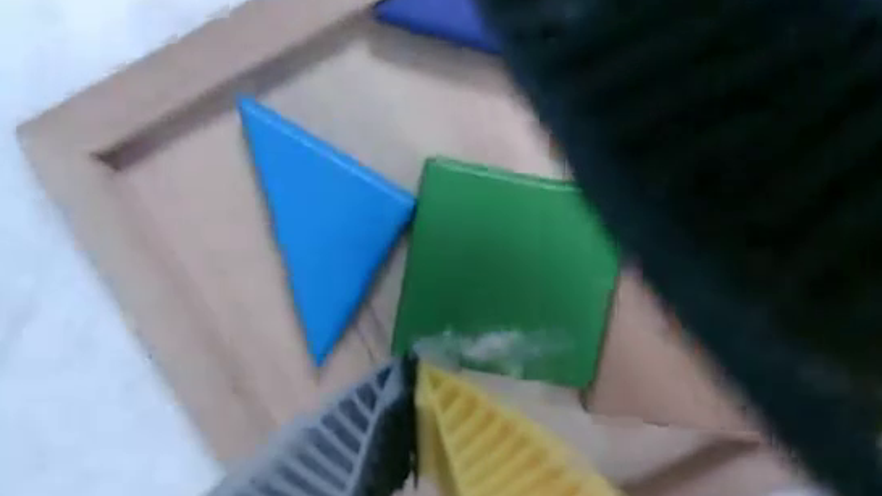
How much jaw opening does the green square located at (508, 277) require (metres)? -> I'd estimate 0.038 m.
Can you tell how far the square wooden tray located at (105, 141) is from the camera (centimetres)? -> 12.4 cm.
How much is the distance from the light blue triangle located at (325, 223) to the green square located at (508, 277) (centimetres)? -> Approximately 3.4 cm.
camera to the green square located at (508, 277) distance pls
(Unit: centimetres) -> Around 13.1 cm.
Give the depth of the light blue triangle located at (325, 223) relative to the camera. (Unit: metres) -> It's 0.129 m away.
